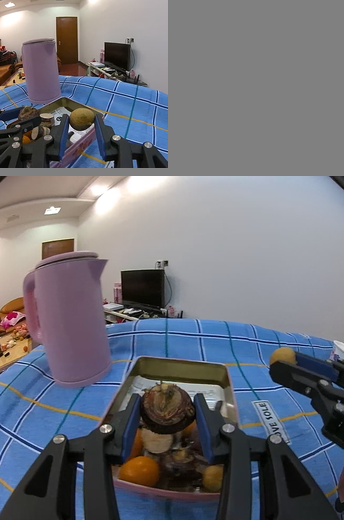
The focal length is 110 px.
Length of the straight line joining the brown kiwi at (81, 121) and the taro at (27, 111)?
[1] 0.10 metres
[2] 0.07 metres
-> 1
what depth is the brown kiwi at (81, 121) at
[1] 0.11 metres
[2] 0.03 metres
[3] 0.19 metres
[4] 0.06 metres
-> 1
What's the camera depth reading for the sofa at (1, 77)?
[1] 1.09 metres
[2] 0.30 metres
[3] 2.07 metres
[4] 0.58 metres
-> 3
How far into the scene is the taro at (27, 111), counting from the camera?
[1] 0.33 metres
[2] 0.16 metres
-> 2
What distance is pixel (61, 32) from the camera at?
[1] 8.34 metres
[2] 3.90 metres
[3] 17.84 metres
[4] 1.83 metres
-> 2
